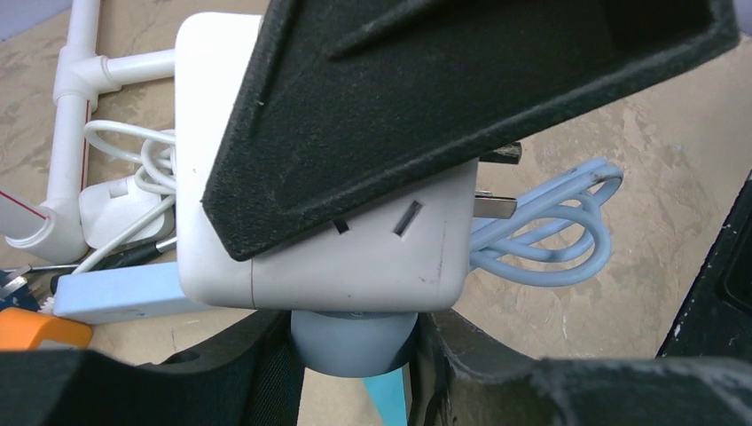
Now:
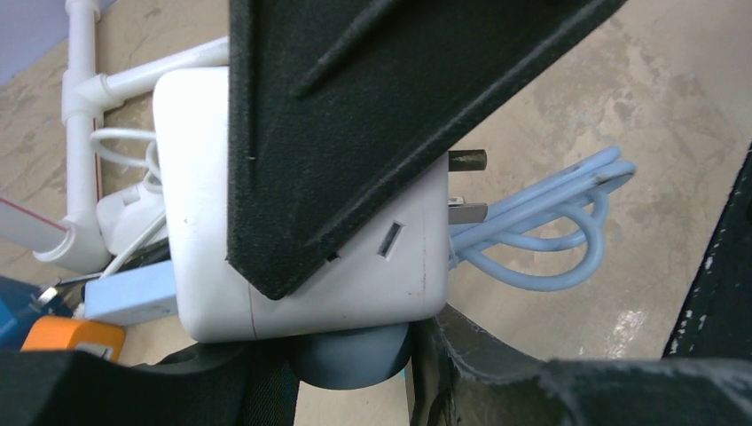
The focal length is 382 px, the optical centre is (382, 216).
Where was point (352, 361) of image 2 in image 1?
moved
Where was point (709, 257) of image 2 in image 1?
[678, 325]
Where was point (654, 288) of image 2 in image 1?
[625, 349]
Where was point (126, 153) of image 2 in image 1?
[118, 142]
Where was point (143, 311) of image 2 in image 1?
[116, 313]
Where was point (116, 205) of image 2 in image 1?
[101, 196]
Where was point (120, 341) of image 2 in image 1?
[86, 340]
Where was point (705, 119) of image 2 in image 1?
[687, 191]
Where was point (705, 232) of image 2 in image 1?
[676, 299]
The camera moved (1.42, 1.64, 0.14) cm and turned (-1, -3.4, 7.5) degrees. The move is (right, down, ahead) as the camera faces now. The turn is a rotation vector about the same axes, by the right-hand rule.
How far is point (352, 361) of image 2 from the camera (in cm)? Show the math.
Same point in image 1: it moved, so can't triangulate
Depth by eye ≈ 9.5 cm
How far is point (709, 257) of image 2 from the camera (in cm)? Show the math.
Same point in image 1: (678, 325)
Lens distortion: small
With the camera's turn undone = (678, 325) rotated by (1, 3.4, -7.5) degrees = (727, 280)
Shift in y = 280 − 257 = 23 px
Pixels from centre = 280 − 216 = 64 px
Depth = (focal length × move down − pixels from centre × move ahead) ÷ shift = (382 × 1.64 − 64 × 0.14) ÷ 23 = (626.48 − 8.96) ÷ 23 = 617.52 ÷ 23 = 26.8 cm
